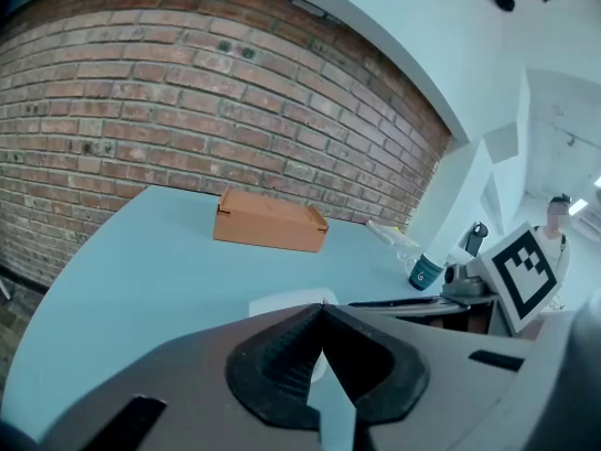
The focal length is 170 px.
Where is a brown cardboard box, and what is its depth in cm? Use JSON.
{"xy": [249, 218], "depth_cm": 30.5}
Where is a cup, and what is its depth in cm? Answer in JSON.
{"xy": [426, 271], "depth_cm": 38.4}
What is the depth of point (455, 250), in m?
1.24
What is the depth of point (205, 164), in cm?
42.1
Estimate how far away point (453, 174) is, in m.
0.74
